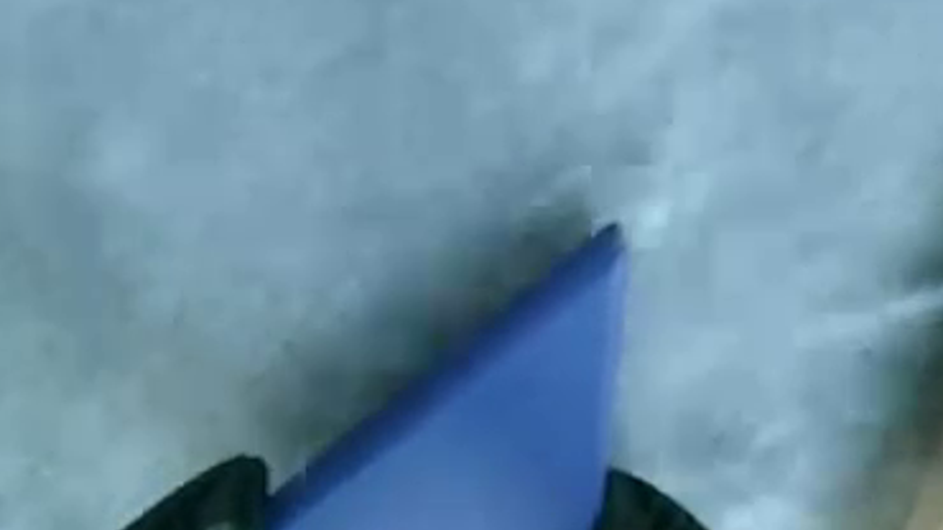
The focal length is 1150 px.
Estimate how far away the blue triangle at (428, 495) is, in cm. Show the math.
Real size: about 2.9 cm
Edge pixels: (297, 478), (595, 517)
Size in the image = sqrt((595 - 297)^2 + (517 - 478)^2) = 301 px
Distance = focal length * real size / size in the image = 1150 * 2.9 / 301 = 11.1 cm
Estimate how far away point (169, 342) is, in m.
0.117
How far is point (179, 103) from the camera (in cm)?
10.5
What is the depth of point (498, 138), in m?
0.103
